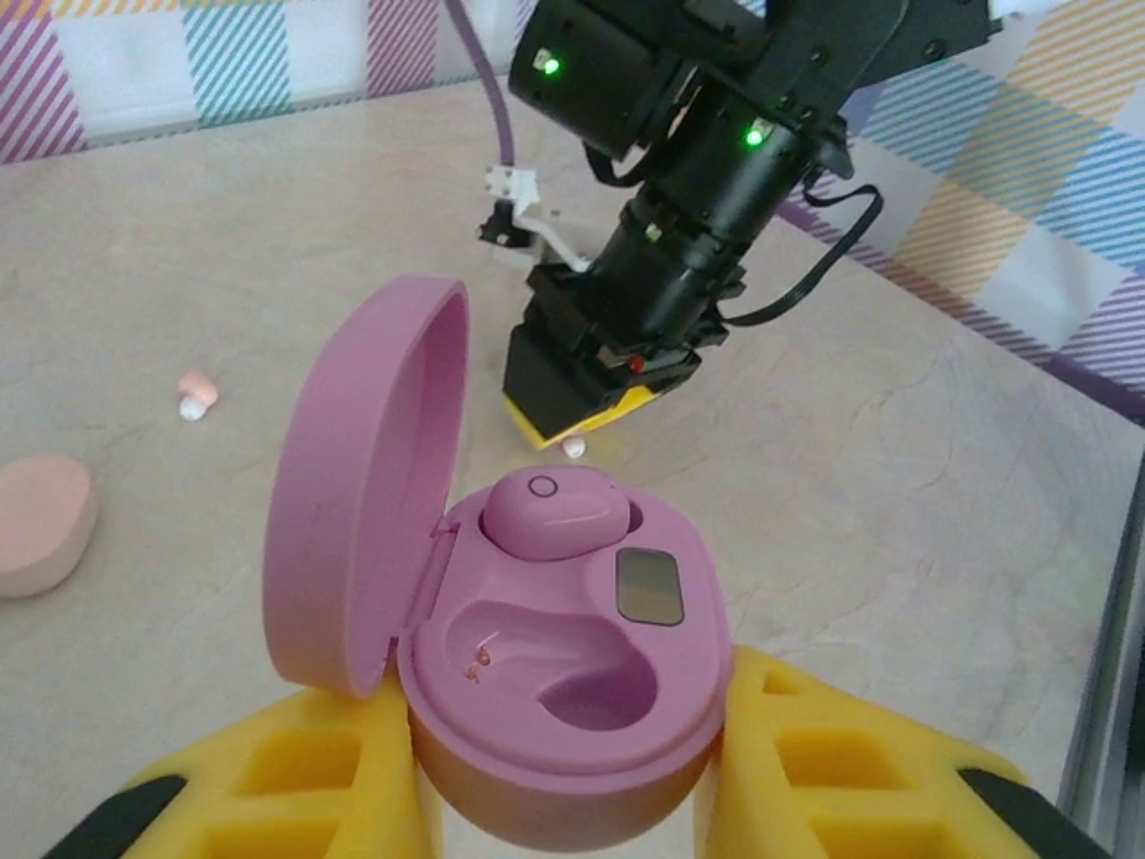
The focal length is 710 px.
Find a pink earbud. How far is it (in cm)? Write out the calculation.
Position in the image: (559, 510)
Endpoints: (481, 519), (628, 507)
Size in the image = √((628 - 481)² + (519 - 507)²) = 147 px
True size ≈ 2.1 cm
Distance from the camera = focal length × true size / size in the image = 710 × 2.1 / 147 = 10.1 cm
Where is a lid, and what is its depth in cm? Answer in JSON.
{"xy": [367, 460], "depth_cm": 5.8}
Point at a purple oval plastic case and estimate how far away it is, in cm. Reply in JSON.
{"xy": [555, 616], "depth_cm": 8.6}
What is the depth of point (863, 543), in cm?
40.6
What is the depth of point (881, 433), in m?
0.483
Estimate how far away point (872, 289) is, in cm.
62.8
